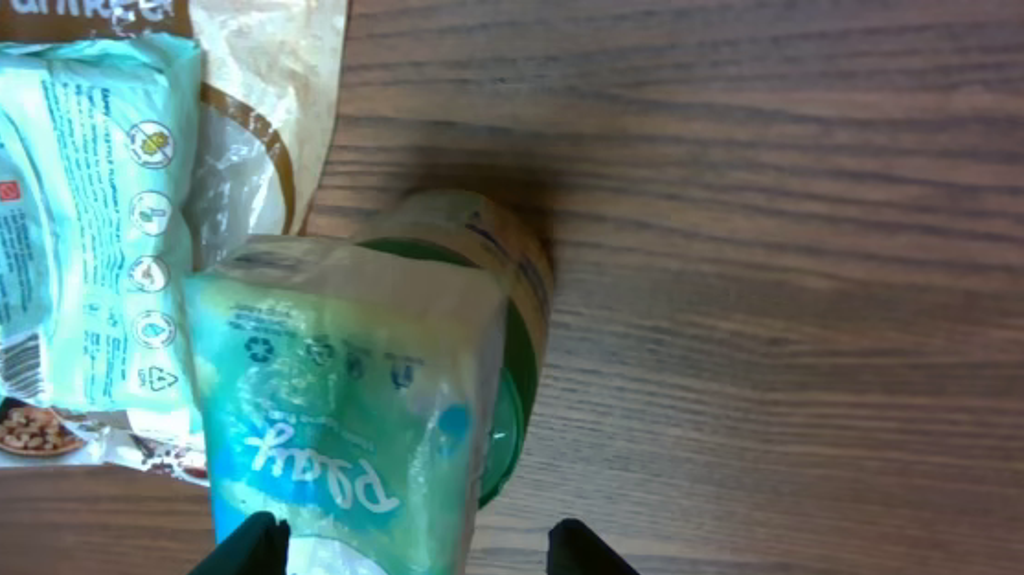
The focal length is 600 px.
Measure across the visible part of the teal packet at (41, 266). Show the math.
Actual size: about 11.3 cm
Endpoints: (38, 404), (48, 44)
Size in pixels = sqrt((48 - 38)^2 + (404 - 44)^2) = 360 px
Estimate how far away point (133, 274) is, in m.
0.178
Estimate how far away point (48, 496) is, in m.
0.316
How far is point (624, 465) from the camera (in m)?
0.218
